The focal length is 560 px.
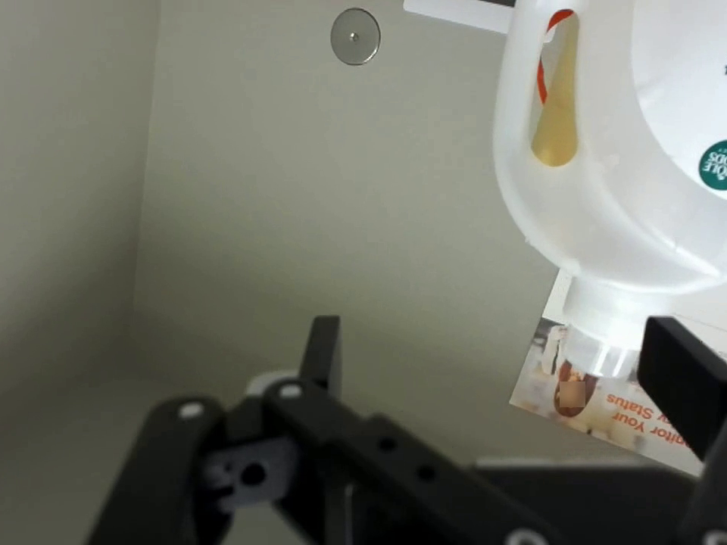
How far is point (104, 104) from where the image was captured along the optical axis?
1.124m

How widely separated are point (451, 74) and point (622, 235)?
83.7 cm

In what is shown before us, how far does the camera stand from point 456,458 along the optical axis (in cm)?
126.9

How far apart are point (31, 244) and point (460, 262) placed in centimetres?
83.0

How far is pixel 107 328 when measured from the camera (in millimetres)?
1349

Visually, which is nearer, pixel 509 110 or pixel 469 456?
pixel 509 110

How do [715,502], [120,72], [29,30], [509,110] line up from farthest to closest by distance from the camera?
[120,72], [29,30], [509,110], [715,502]

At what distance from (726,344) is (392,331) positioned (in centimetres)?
64.6

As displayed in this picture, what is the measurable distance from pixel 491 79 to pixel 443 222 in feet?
0.941

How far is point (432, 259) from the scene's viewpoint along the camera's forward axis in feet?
3.810

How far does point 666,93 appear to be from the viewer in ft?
0.853

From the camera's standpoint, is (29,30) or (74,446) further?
(74,446)

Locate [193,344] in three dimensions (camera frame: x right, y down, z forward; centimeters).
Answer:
(-42.1, 17.8, 139.6)

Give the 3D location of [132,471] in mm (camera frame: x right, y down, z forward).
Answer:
(-37, 32, 91)

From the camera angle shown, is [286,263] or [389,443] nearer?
[389,443]

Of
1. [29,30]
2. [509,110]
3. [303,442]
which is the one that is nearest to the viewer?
[303,442]

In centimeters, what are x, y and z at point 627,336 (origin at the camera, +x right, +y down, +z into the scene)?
(15.7, 3.8, 32.5)

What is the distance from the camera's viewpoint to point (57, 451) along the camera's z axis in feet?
3.841

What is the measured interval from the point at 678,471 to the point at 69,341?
4.378ft

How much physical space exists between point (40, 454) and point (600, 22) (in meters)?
1.271

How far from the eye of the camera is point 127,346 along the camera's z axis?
4.719ft

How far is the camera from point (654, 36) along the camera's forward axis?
25.7cm

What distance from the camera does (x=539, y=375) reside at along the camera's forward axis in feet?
3.812
